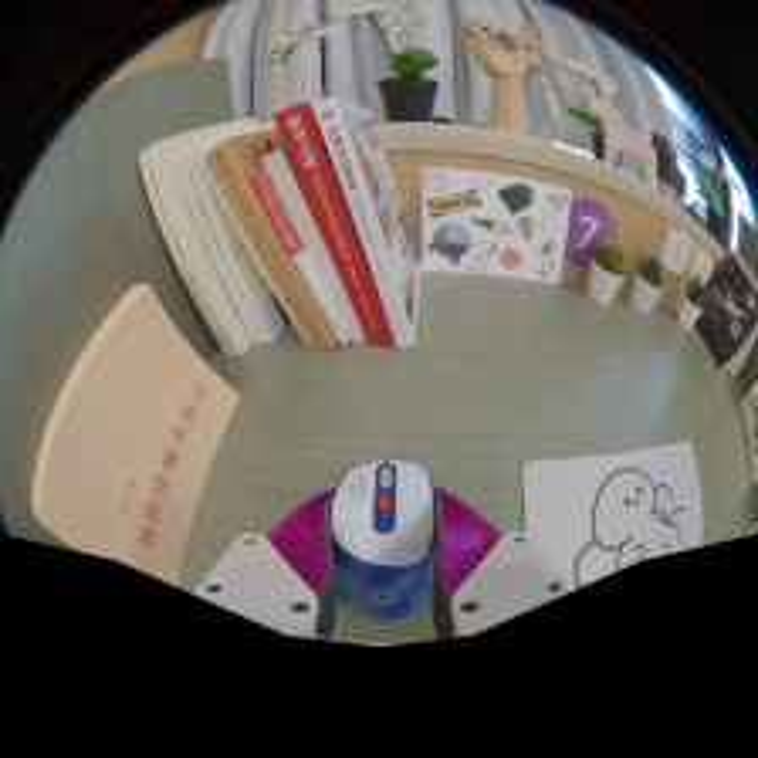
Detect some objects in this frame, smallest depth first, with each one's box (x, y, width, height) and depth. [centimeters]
- brown book: [206, 125, 129, 224]; 15.6 cm
- white book: [311, 98, 112, 251]; 16.9 cm
- white book: [264, 149, 101, 193]; 17.3 cm
- red book: [274, 102, 122, 243]; 20.1 cm
- white book: [176, 122, 108, 223]; 26.5 cm
- white book: [139, 135, 111, 220]; 27.4 cm
- purple round card: [565, 196, 51, 71]; 29.8 cm
- small potted plant: [585, 240, 41, 65]; 31.0 cm
- white paper with drawing: [423, 169, 149, 115]; 33.2 cm

